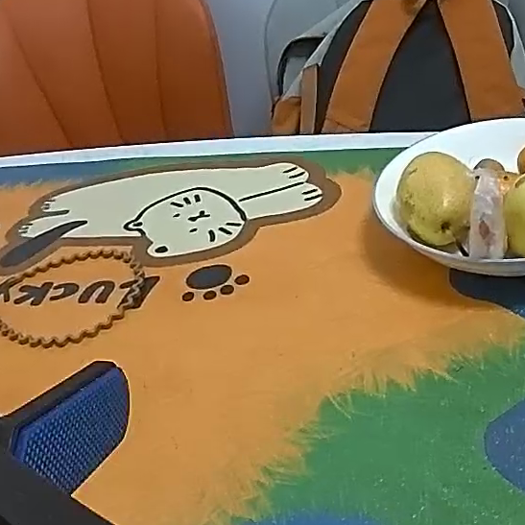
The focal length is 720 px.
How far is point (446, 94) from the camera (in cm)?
89.0
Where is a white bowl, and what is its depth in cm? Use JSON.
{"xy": [502, 137], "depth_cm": 59.7}
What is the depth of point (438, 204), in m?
0.487
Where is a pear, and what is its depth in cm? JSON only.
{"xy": [432, 184], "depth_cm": 49.5}
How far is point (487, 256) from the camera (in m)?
0.448
